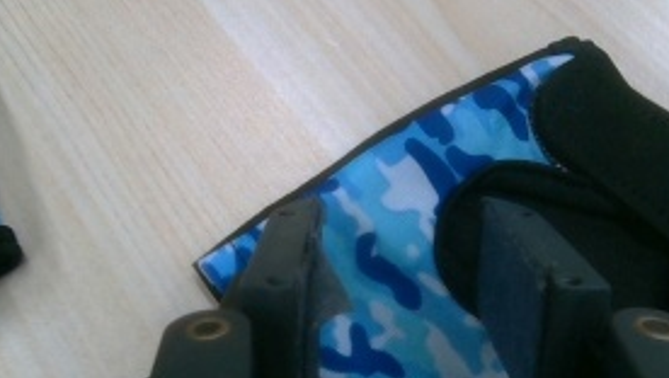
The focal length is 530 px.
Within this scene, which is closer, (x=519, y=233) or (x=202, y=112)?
(x=519, y=233)

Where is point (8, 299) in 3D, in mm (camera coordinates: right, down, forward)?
(-69, 24, 113)

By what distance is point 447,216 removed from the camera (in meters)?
0.113

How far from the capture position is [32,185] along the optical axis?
0.123m

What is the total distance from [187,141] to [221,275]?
0.036 meters

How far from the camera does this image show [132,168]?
0.412ft

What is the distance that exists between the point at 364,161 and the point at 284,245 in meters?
0.043

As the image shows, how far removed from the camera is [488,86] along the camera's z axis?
4.98 inches

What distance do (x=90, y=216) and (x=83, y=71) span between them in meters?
0.040

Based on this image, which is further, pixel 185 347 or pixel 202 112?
pixel 202 112

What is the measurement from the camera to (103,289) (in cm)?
11.4

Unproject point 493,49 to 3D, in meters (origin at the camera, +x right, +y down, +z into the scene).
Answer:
(0.043, -0.037, 0.141)

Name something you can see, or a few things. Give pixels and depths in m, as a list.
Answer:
- blue camouflage glove [469,279]: 0.106 m

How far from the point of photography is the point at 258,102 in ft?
0.437

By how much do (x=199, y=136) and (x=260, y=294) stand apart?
0.069 metres

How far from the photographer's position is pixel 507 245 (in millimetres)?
83

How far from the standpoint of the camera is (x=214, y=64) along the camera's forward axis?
138 mm

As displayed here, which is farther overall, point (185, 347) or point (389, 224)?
point (389, 224)
